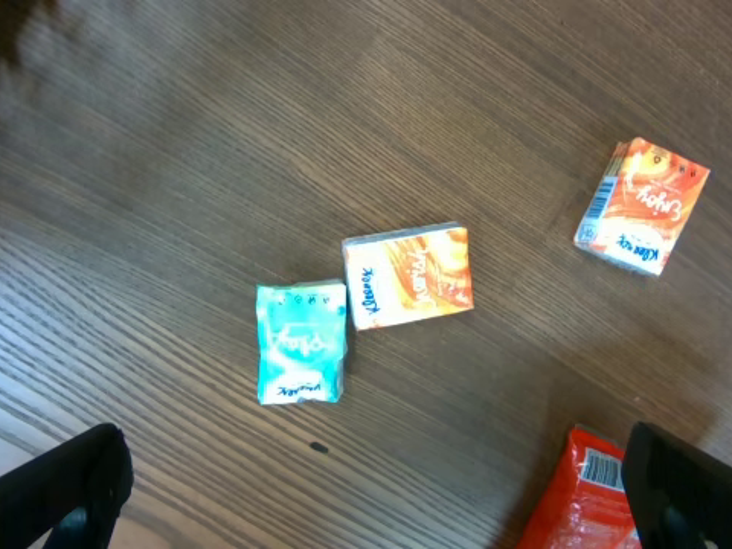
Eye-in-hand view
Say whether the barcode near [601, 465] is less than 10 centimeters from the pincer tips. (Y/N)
N
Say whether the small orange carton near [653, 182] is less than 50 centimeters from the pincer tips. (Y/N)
Y
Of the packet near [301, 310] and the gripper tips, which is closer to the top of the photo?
the packet near [301, 310]
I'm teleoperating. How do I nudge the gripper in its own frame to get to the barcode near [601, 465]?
15.0 centimeters right, 18.7 centimeters down, 17.0 centimeters forward
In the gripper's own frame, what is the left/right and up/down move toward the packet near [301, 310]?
4.2 centimeters left, 6.6 centimeters down
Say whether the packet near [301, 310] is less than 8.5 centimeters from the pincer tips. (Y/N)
N
